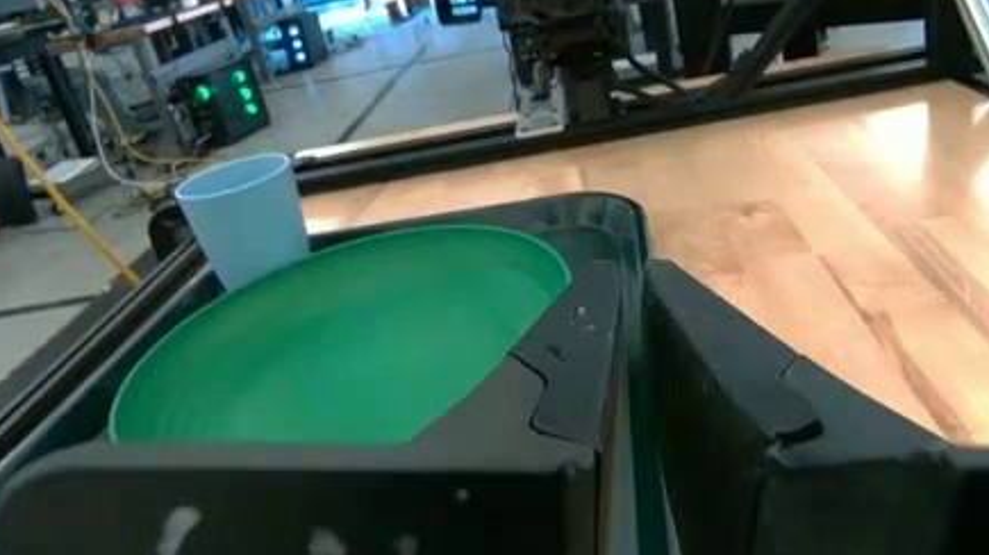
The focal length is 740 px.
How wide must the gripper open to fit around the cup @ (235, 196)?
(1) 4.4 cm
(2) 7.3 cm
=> 2
